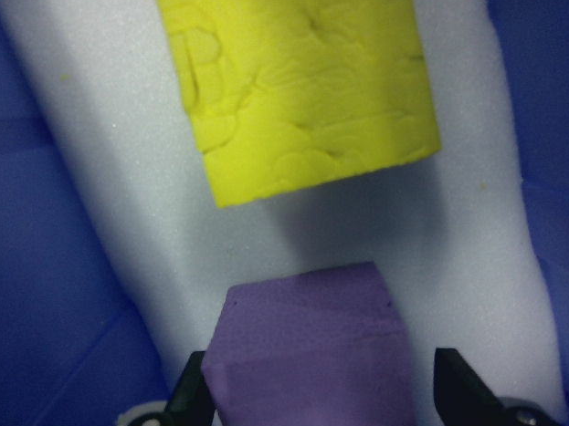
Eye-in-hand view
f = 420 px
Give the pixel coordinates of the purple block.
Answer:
(310,360)
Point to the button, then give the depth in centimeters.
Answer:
no button visible
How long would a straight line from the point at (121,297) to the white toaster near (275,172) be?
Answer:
not in the image
